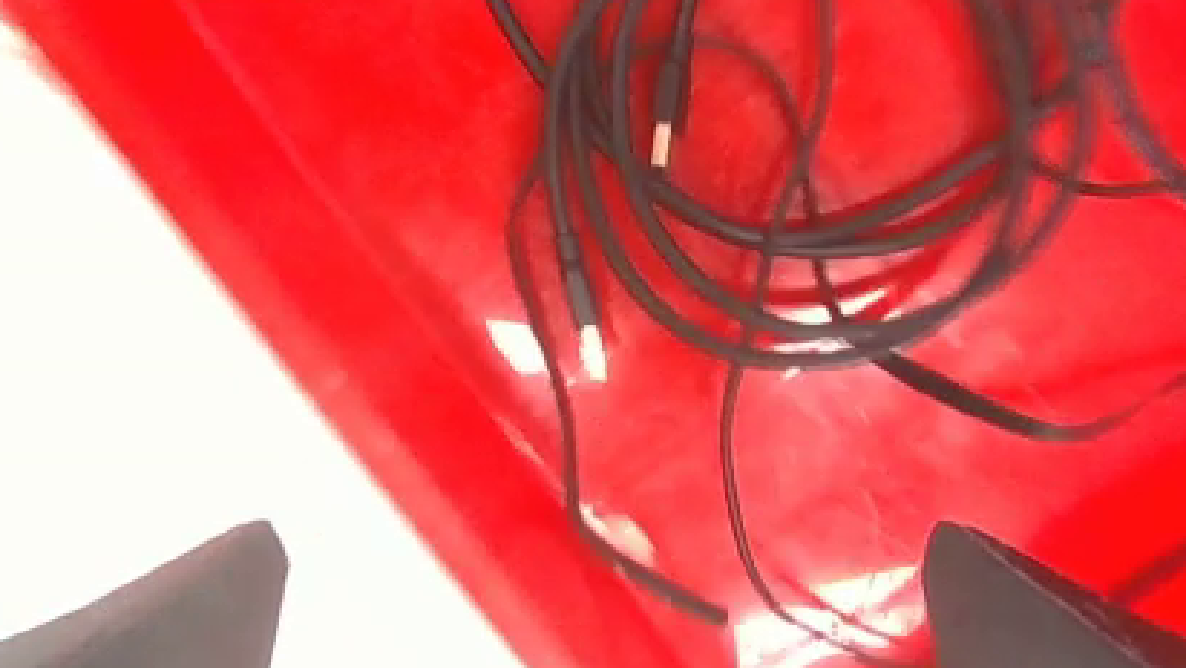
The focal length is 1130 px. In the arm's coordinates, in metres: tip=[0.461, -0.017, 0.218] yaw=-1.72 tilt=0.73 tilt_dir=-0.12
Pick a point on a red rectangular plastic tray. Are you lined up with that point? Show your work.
Red rectangular plastic tray: at (343, 102)
Spot straight below the gripper: (619, 388)
Gap right in the image ≈ -0.084 m
Gap up in the image ≈ 0.087 m
Image right, in the arm's axes = (cos(yaw), sin(yaw)) = (cos(-1.72), sin(-1.72)) = (-0.149, -0.989)
Image up, in the arm's axes = (-sin(yaw), cos(yaw)) = (0.989, -0.149)
Move = gap right × image right + gap up × image up = -0.084 × (-0.149, -0.989) + 0.087 × (0.989, -0.149) = (0.099, 0.070) m
New position = tip + move = (0.461, -0.017) + (0.099, 0.070) = (0.560, 0.053) m
Length of the move = √(0.099² + 0.070²) = 0.121 m
Lined up (within 0.02 m)? 0.121 ≥ 0.02, so no
